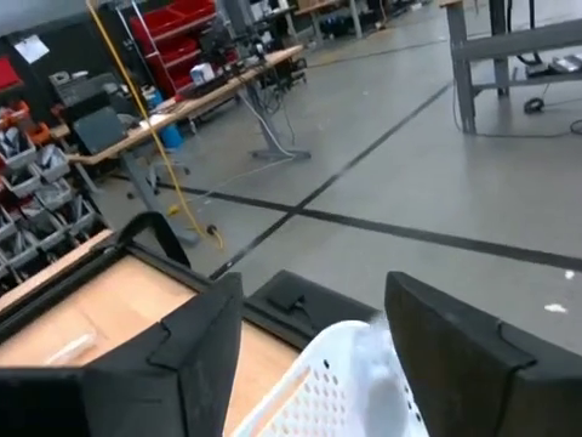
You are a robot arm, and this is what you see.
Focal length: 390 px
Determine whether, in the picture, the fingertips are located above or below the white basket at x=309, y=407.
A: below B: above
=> B: above
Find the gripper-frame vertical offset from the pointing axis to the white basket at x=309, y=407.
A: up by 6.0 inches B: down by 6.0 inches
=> B: down by 6.0 inches
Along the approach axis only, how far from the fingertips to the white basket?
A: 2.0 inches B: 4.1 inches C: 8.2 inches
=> B: 4.1 inches
